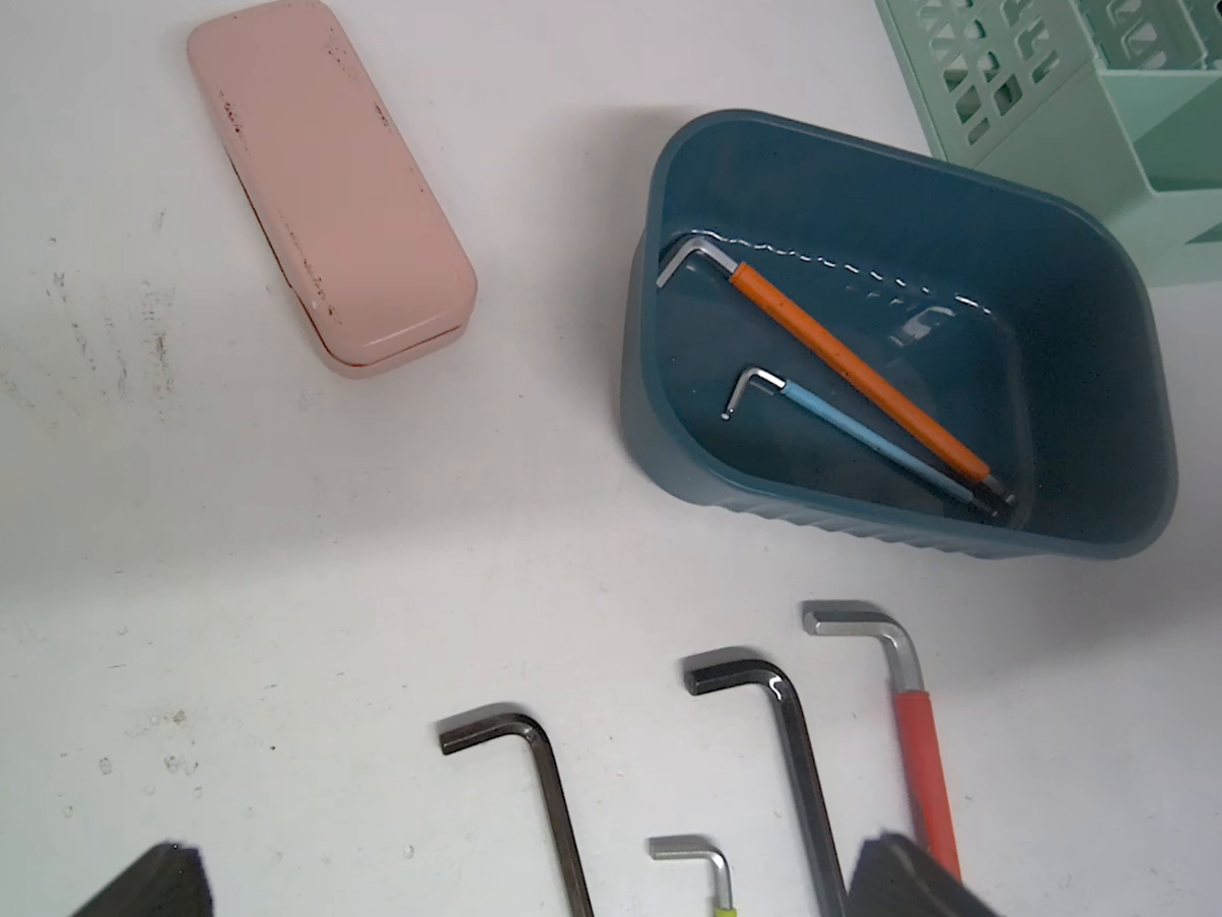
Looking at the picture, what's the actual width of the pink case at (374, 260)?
~7.0 centimeters
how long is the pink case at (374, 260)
~16.6 centimeters
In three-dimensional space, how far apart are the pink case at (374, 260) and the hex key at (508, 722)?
~18.5 centimeters
